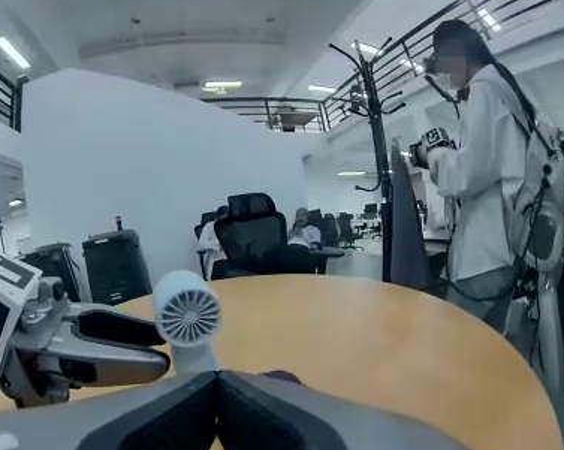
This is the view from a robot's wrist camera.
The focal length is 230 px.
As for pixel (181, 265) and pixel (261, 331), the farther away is pixel (181, 265).
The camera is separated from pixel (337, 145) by 4.53 m.
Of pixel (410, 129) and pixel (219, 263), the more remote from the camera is pixel (410, 129).
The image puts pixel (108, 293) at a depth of 1.52 m.
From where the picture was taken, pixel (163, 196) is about 2.27 m away.
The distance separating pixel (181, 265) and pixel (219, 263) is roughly 0.55 m.
